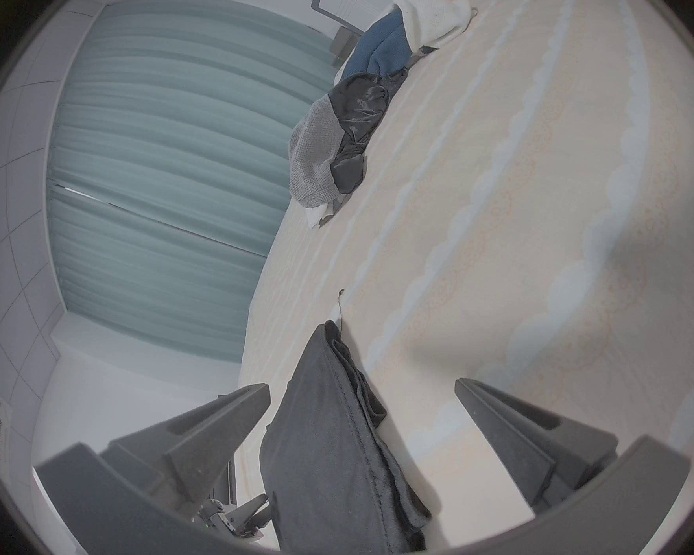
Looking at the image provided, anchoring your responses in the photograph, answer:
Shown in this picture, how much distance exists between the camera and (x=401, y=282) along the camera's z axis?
6.04 inches

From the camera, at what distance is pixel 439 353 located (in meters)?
0.107

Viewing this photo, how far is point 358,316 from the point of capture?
0.191 m

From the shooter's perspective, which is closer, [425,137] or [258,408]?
[258,408]

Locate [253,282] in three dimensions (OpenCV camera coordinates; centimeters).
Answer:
(-85.7, 3.9, 177.6)

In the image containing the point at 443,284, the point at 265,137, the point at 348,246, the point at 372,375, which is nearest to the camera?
the point at 443,284

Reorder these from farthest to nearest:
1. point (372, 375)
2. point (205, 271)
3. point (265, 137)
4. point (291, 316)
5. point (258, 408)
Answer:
point (205, 271) → point (265, 137) → point (291, 316) → point (372, 375) → point (258, 408)

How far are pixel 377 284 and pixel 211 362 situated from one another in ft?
9.278

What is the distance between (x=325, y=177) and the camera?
0.277 metres

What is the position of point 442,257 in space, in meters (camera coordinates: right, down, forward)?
(0.062, -0.013, 0.126)

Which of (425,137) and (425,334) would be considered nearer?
(425,334)

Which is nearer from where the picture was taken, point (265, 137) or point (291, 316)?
point (291, 316)

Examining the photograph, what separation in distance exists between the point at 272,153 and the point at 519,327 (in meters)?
1.591

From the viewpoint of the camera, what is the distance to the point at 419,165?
174 millimetres

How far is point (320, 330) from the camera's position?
0.207 metres

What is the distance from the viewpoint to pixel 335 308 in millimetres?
236

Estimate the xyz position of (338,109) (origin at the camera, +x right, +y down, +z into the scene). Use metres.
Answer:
(-0.018, -0.288, 0.293)

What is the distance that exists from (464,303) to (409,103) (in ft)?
0.972

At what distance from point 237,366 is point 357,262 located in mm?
2780

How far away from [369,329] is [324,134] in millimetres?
305

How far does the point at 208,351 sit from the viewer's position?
211.7cm

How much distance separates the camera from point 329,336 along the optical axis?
0.653ft

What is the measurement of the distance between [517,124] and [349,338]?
8.64 inches
